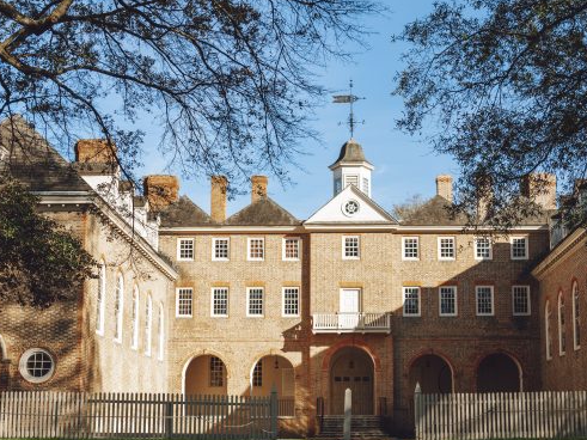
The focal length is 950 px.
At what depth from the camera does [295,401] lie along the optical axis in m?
40.5

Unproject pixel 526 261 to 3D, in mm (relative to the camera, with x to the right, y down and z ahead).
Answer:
(10423, 1842, 41770)

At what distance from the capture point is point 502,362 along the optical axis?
43198 mm

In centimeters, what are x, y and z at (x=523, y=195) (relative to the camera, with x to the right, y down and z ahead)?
(395, -42, 1609)

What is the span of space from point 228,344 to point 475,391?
11126 millimetres

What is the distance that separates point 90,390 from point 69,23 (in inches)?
636

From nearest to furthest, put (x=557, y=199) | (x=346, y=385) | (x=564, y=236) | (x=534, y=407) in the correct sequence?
(x=557, y=199)
(x=534, y=407)
(x=564, y=236)
(x=346, y=385)

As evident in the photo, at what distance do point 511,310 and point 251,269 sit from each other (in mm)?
11766

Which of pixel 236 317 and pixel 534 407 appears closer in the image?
pixel 534 407

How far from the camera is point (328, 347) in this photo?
40827 millimetres

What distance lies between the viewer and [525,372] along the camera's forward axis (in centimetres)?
4064

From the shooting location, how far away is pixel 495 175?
15588 millimetres

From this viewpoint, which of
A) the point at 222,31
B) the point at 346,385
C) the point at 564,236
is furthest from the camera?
the point at 346,385

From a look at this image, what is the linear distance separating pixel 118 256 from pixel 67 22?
17446mm

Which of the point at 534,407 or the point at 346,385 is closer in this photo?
the point at 534,407

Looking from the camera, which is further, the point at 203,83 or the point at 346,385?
the point at 346,385

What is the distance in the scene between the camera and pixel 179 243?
43.7m

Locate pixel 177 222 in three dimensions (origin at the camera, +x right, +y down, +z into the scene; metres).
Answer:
(-5.32, 0.14, 43.90)

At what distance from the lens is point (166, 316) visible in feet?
138

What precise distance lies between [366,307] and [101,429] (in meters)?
18.3

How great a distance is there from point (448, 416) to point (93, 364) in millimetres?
11161

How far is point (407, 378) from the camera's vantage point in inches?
1608

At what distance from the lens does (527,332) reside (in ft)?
134
